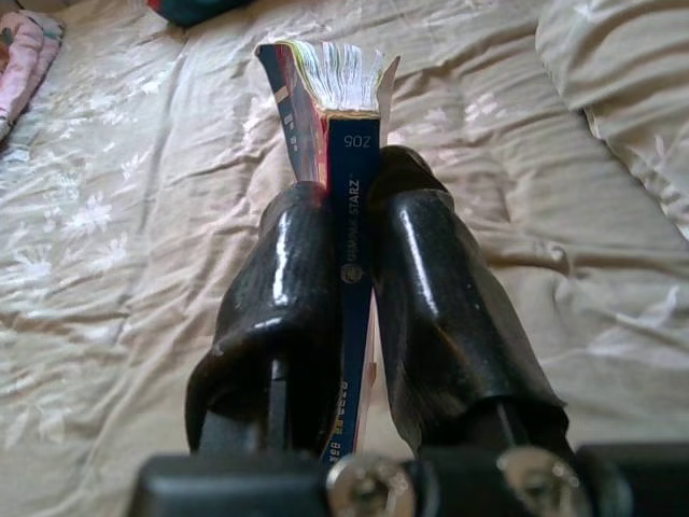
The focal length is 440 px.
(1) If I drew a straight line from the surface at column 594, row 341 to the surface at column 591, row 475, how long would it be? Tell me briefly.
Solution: About 0.310 metres.
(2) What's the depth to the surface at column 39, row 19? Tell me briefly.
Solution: About 1.038 metres.
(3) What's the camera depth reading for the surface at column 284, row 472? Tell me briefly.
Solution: That's 0.052 metres.
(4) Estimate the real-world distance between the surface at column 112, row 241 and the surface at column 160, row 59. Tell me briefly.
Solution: Somewhere around 0.486 metres.
